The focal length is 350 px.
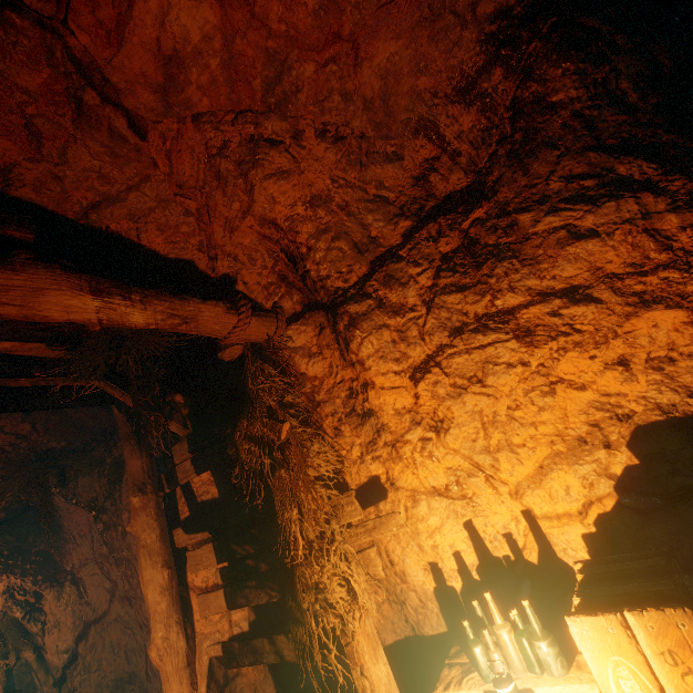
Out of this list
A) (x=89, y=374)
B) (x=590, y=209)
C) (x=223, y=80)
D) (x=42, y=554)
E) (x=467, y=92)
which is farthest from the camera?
(x=42, y=554)

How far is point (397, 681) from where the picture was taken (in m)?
3.57

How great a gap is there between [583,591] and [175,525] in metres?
4.59

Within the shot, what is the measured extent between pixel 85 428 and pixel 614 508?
6.88 meters

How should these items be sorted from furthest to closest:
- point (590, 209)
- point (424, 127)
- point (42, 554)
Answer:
point (42, 554) > point (424, 127) > point (590, 209)

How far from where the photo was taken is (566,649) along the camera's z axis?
237cm

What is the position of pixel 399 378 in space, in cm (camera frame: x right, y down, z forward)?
(46, 28, 312)

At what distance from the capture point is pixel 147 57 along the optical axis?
1883 millimetres

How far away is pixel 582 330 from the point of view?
2.54 metres

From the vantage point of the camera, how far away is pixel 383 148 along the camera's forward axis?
294 centimetres

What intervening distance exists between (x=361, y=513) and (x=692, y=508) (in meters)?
2.31

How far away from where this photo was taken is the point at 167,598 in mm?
4165

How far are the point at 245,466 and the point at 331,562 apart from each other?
1.07 meters

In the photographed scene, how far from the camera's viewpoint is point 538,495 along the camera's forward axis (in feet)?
9.43

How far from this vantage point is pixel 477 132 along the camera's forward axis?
2789 mm

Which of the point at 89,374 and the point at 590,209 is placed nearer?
the point at 590,209

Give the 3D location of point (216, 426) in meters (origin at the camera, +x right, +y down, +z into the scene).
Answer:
(-1.56, 0.96, 4.22)

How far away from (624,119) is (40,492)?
7.72 m

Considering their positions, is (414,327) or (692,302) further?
(414,327)

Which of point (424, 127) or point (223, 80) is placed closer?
point (223, 80)

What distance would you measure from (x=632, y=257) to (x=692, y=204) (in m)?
0.42

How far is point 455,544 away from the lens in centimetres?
311

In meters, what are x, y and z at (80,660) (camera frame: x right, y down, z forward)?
(-4.79, 5.63, 6.36)
